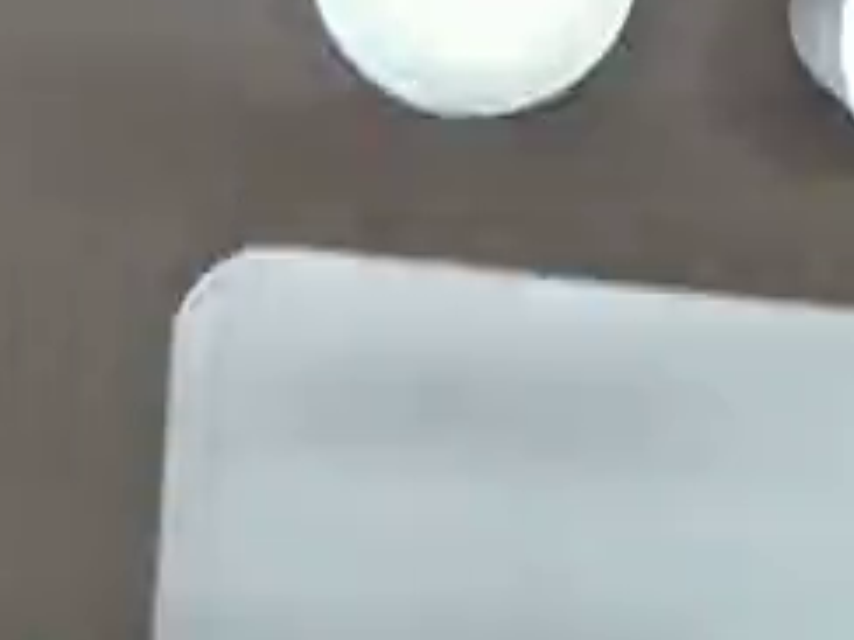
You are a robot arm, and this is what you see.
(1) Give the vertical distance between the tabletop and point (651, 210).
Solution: Its height is 0 mm.
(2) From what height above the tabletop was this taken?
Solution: The camera is at 444 mm.
